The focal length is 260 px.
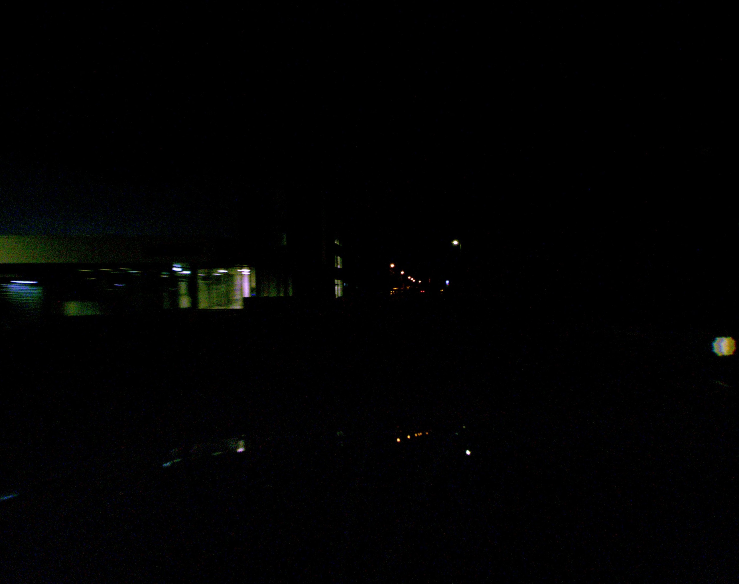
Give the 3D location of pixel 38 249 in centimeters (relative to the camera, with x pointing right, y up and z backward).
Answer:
(-1940, 263, -1516)

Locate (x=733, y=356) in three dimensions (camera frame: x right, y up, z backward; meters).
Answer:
(8.63, -1.46, -6.18)

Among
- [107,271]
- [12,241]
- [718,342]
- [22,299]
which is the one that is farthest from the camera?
[107,271]

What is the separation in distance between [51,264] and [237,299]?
393 inches

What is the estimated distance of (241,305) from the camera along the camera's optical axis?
19112 millimetres

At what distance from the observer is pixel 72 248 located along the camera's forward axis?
1536 centimetres

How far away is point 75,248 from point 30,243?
2.39 m

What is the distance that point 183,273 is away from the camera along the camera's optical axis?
22.0 metres

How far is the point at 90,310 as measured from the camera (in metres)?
16.9

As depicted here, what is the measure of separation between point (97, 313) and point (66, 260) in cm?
367

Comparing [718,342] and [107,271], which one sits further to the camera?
[107,271]

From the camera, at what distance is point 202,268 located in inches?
760

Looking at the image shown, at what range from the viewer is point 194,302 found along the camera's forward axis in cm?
2012

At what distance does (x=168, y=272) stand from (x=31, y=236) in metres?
7.70

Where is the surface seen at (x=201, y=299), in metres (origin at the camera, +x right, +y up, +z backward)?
(-13.01, -0.33, -19.89)

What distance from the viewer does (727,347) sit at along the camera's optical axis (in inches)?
273

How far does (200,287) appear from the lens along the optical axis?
65.1 feet

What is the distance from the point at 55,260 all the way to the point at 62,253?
0.57 meters

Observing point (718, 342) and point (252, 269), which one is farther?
point (252, 269)

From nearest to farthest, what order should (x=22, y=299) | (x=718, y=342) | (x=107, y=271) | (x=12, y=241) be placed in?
(x=718, y=342) → (x=22, y=299) → (x=12, y=241) → (x=107, y=271)

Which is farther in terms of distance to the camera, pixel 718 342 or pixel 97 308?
pixel 97 308

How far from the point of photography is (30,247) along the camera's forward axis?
1511 cm

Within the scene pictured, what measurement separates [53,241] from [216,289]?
8.63 m
